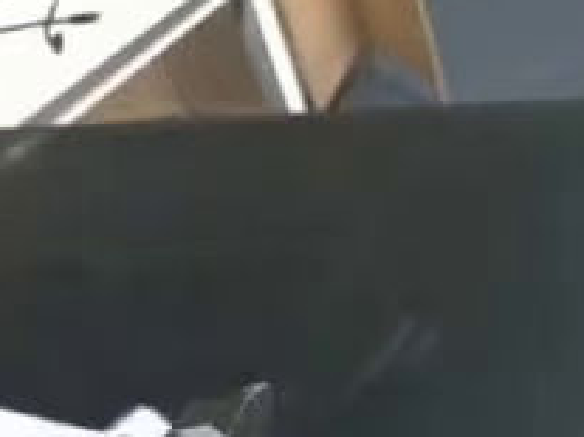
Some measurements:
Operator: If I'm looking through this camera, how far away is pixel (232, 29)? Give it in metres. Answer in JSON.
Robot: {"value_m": 2.242}
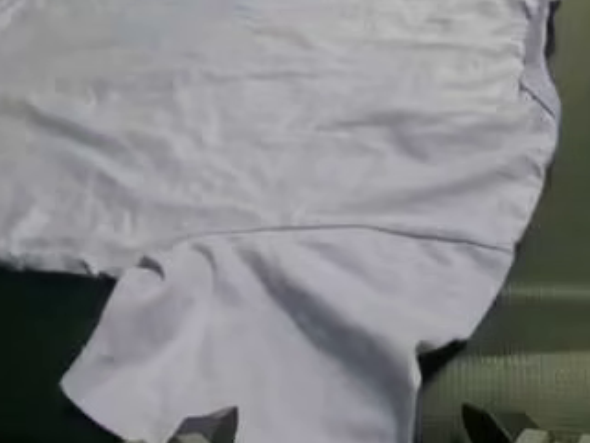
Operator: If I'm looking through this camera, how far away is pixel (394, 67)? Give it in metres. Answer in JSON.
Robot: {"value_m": 0.428}
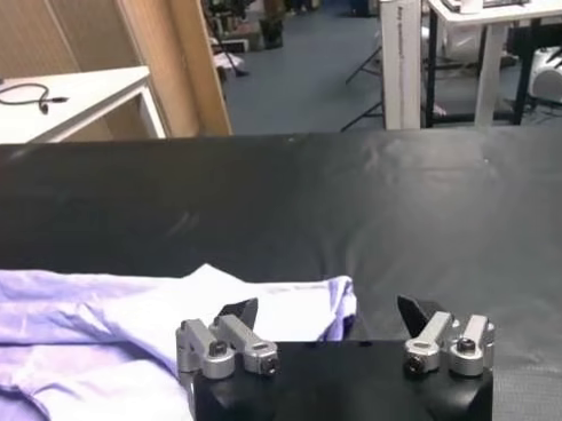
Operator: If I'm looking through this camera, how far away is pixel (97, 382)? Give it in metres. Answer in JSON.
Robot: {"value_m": 0.275}
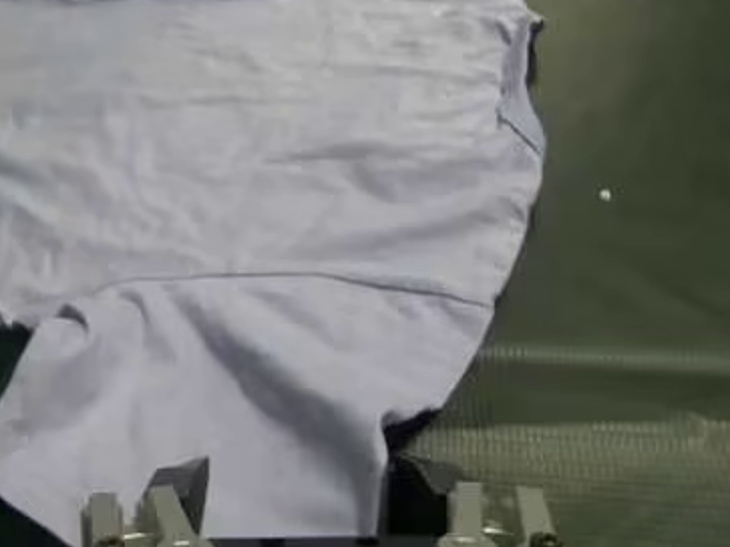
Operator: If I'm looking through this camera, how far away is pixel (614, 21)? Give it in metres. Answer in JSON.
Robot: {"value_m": 0.476}
